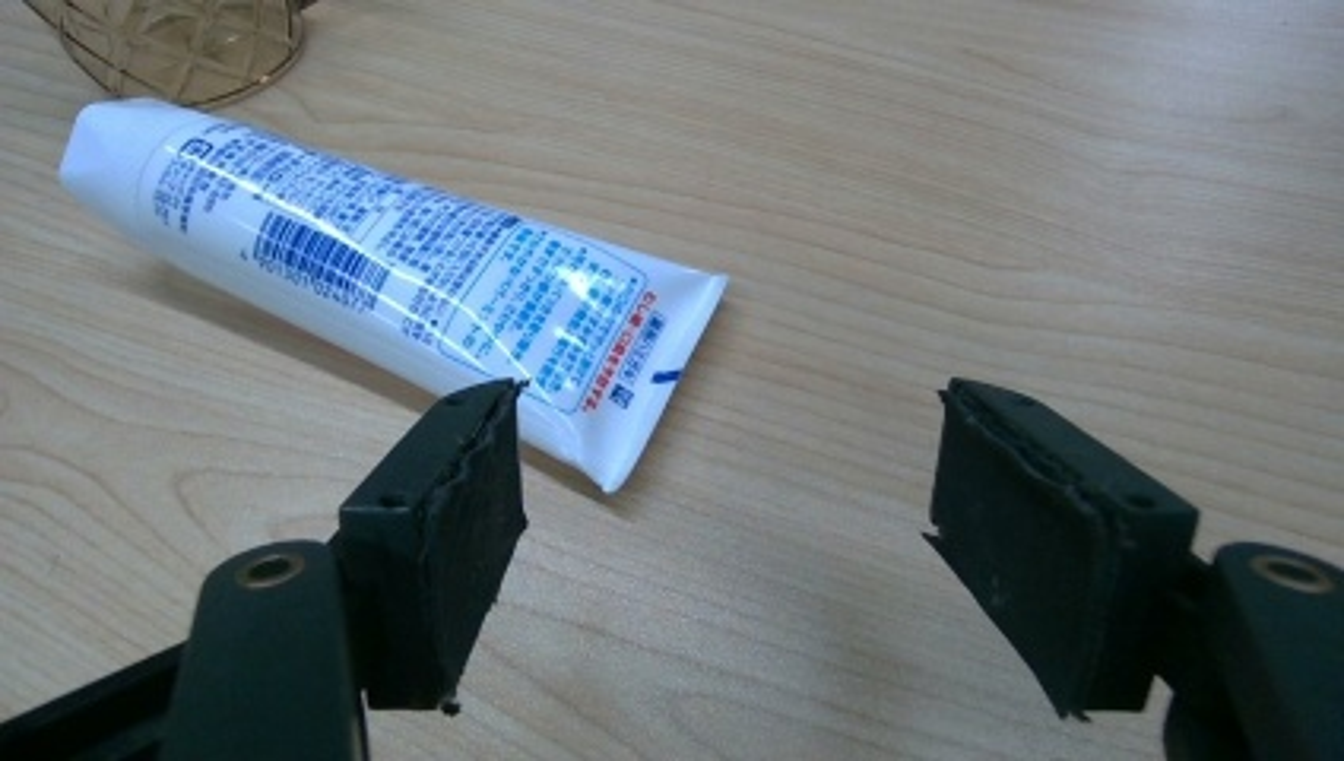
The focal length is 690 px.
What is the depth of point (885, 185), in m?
0.196
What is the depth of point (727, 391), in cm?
16.0
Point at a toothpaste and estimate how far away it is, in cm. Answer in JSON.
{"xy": [397, 264], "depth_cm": 14.7}
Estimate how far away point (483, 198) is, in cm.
19.9
